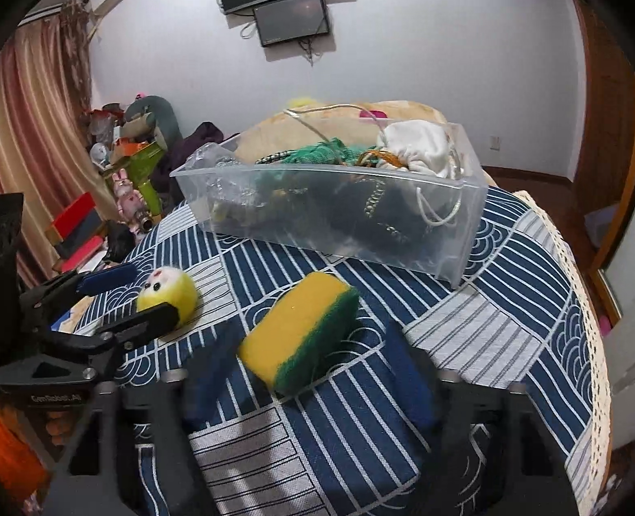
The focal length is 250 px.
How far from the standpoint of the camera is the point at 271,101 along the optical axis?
4.412 feet

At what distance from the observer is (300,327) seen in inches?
4.44

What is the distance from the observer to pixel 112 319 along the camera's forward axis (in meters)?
0.179

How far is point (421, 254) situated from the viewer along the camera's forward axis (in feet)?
0.502

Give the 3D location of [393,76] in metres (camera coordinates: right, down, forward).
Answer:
(0.453, -1.064, 1.148)

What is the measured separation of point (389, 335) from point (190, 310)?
137mm

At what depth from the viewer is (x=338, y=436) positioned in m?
0.100

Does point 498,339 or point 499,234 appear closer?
point 498,339

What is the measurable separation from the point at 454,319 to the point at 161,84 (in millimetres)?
2048

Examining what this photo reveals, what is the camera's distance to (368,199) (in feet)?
0.467

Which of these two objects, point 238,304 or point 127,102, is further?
point 127,102

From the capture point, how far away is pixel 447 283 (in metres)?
0.157

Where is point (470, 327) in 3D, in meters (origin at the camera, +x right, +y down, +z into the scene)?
(0.094, 0.042, 0.130)

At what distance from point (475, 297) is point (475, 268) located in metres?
0.029

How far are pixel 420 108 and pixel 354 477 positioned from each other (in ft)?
2.974

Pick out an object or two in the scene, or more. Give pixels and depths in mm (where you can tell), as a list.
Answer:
- clear box (460, 253)
- patterned tablecloth (501, 320): 126 mm
- sponge (299, 330): 111 mm

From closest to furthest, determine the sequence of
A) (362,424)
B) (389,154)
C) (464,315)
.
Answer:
(362,424) → (464,315) → (389,154)

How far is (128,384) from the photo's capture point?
12.9cm
